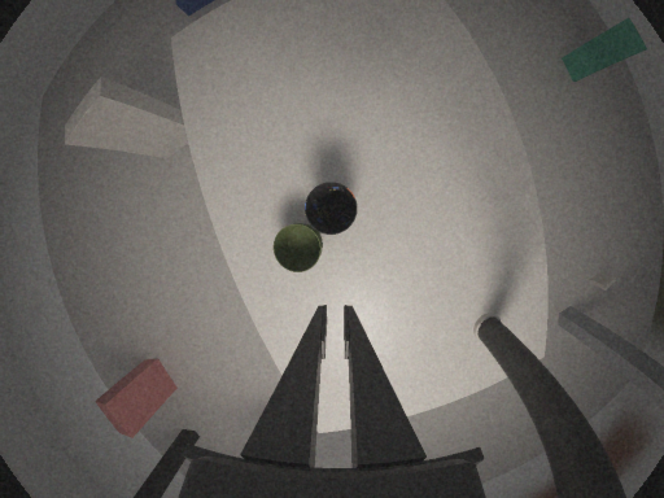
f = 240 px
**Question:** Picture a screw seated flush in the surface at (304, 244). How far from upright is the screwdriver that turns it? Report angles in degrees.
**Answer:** 0 deg

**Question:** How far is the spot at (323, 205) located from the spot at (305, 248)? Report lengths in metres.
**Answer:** 0.113 metres

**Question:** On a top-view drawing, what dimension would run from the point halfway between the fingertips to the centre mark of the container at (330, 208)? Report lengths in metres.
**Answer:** 0.068 metres

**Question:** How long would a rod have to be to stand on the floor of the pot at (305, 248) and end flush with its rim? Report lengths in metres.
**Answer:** 0.083 metres

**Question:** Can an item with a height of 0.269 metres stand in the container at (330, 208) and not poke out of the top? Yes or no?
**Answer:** No

